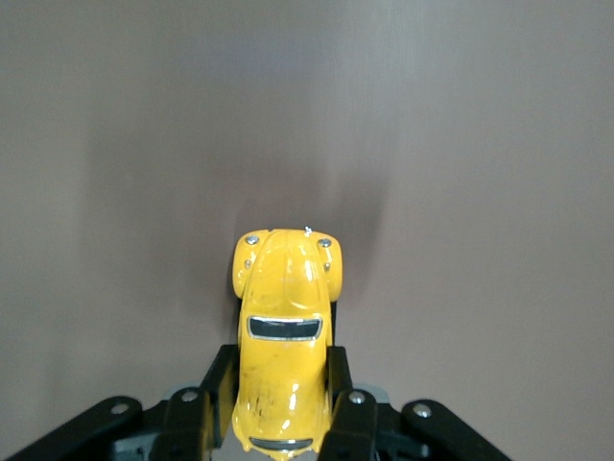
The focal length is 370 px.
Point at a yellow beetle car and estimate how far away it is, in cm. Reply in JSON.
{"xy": [284, 331], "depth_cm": 14.1}
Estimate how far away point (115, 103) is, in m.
0.164
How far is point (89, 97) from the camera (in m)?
0.163
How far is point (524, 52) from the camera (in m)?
0.175
